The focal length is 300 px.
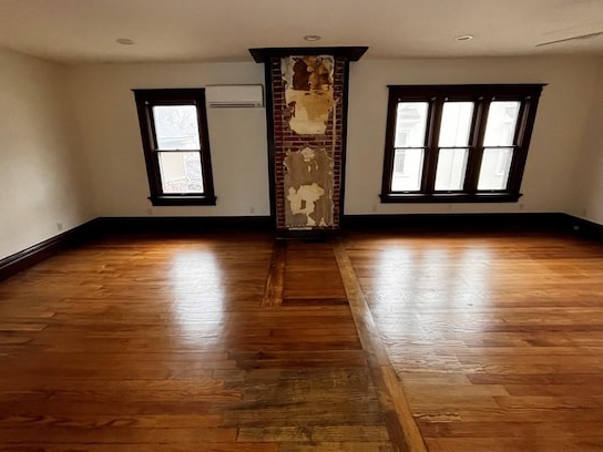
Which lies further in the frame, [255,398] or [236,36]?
[236,36]

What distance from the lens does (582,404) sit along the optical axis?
185cm

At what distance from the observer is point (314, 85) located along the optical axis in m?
3.81

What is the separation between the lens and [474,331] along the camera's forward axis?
2483mm

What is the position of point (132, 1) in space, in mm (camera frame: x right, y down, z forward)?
(-1240, -1649, 2122)

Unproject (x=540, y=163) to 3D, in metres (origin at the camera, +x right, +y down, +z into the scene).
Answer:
(3.70, -0.98, 4.67)

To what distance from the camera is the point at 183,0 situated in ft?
6.97

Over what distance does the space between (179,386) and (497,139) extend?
204 inches

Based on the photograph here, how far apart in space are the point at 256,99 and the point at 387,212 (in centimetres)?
266

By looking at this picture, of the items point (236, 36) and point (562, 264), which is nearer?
point (236, 36)

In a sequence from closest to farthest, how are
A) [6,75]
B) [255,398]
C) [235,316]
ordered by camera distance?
[255,398], [235,316], [6,75]

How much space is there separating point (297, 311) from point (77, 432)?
5.41 feet

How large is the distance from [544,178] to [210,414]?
5.58 meters

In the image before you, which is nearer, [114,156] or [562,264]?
[562,264]

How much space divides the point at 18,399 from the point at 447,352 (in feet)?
9.39

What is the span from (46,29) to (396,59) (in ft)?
13.3

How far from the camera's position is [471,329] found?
2.51m

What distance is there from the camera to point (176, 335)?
2445mm

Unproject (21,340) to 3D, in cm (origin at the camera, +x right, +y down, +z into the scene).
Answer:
(-224, 91, 239)

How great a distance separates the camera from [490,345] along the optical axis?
2335 millimetres

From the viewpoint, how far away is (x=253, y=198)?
4.81 metres

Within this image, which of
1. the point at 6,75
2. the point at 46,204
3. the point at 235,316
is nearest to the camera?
the point at 235,316

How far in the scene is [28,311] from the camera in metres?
2.77
